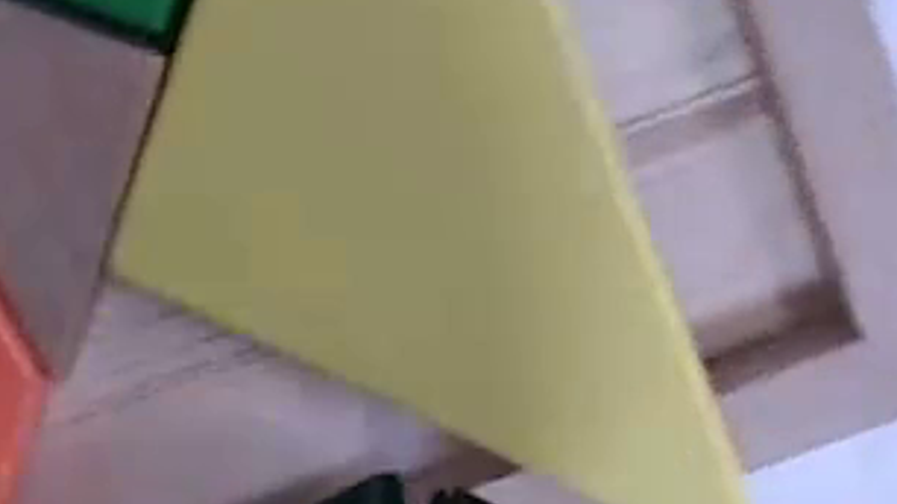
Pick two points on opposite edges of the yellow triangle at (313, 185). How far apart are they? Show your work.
Real span: about 4.8 cm
Edge pixels: (112, 263), (591, 80)
Span in the image = sqrt((591 - 112)^2 + (263 - 80)^2) = 513 px
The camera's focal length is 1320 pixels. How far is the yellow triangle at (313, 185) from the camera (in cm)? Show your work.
Distance from the camera = focal length * real span / span in the image = 1320 * 4.8 / 513 = 12.4 cm
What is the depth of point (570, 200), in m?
0.119
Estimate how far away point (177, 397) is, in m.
0.135
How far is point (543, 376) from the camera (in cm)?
12.5
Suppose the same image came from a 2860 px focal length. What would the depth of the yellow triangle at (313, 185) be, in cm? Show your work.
Distance from the camera = focal length * real span / span in the image = 2860 * 4.8 / 513 = 26.8 cm
